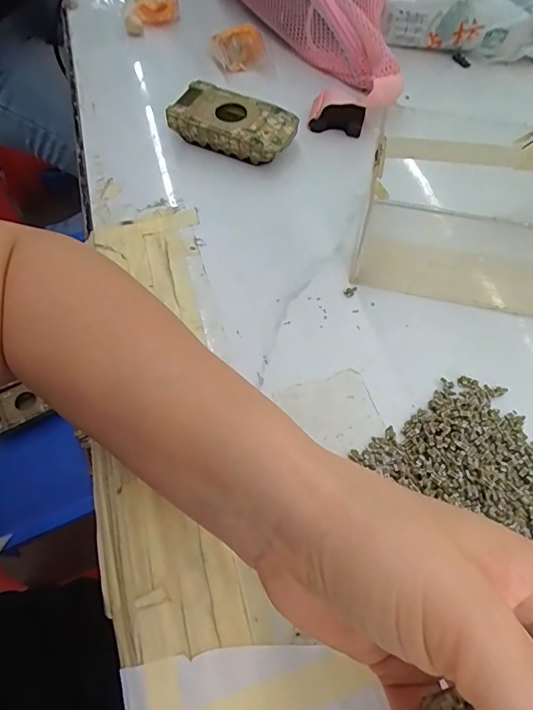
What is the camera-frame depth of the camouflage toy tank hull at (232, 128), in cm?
36.1
